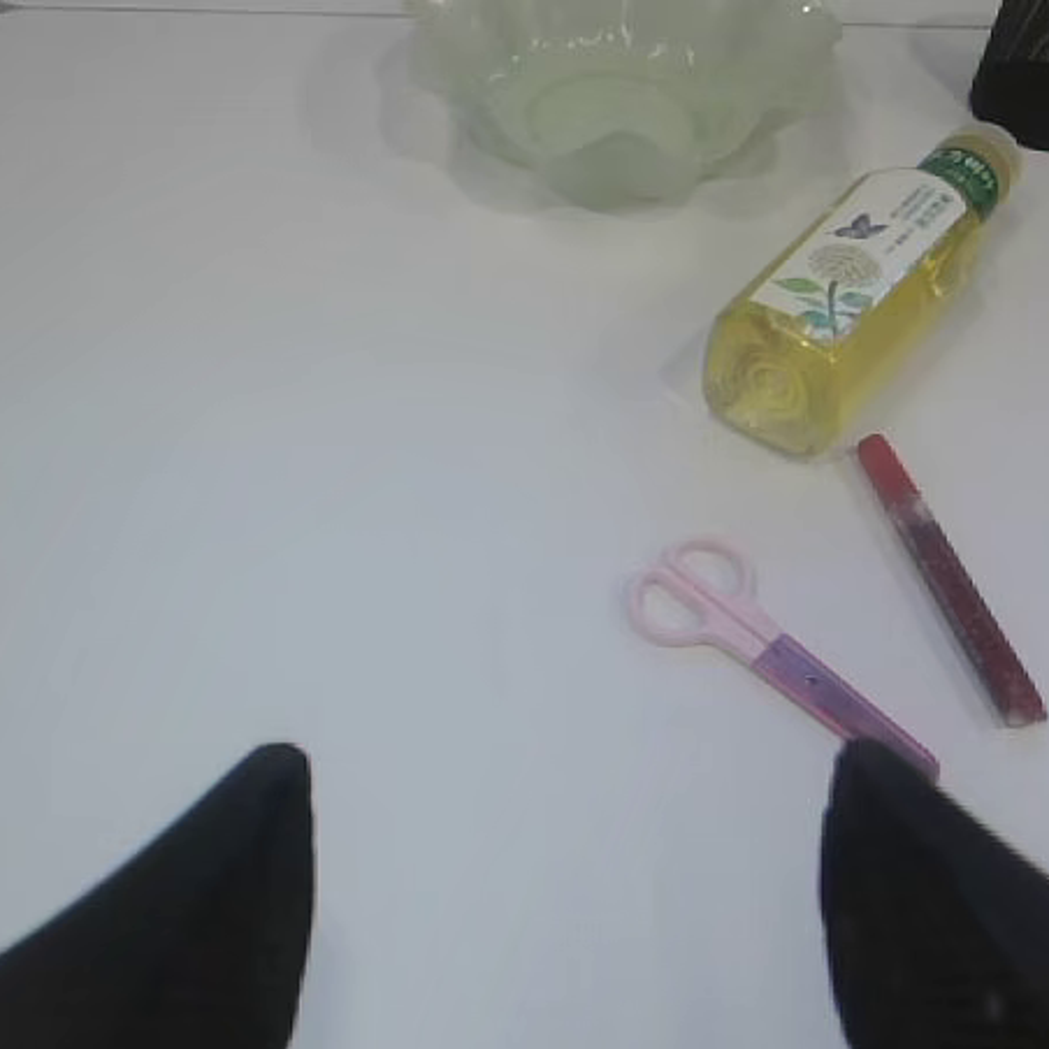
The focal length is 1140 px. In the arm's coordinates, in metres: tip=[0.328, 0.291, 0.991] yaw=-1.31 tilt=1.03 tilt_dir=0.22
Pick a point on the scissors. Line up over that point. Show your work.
Scissors: pixel (727, 620)
Going straight down, the gripper lands: below the picture
Gap right in the picture ≈ 0.077 m
Gap up in the picture ≈ 0.177 m
Picture right, in the arm's axes = (cos(yaw), sin(yaw)) = (cos(-1.31), sin(-1.31)) = (0.258, -0.966)
Picture up, in the arm's axes = (-sin(yaw), cos(yaw)) = (0.966, 0.258)
Move = gap right × picture right + gap up × picture up = 0.077 × (0.258, -0.966) + 0.177 × (0.966, 0.258) = (0.191, -0.029) m
New position = tip + move = (0.328, 0.291) + (0.191, -0.029) = (0.519, 0.262) m
Distance to move = √(0.191² + (-0.029)²) = 0.193 m
Lined up to begin with (within 0.02 m)? 0.193 ≥ 0.02, so no
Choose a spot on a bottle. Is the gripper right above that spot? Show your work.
Bottle: pixel (827, 323)
Going straight down, the gripper lands: below the picture
Gap right in the picture ≈ 0.111 m
Gap up in the picture ≈ 0.274 m
Picture right, in the arm's axes = (cos(yaw), sin(yaw)) = (cos(-1.31), sin(-1.31)) = (0.258, -0.966)
Picture up, in the arm's axes = (-sin(yaw), cos(yaw)) = (0.966, 0.258)
Move = gap right × picture right + gap up × picture up = 0.111 × (0.258, -0.966) + 0.274 × (0.966, 0.258) = (0.293, -0.037) m
New position = tip + move = (0.328, 0.291) + (0.293, -0.037) = (0.621, 0.254) m
Distance to move = √(0.293² + (-0.037)²) = 0.295 m
Lined up (within 0.02 m)? 0.295 ≥ 0.02, so no
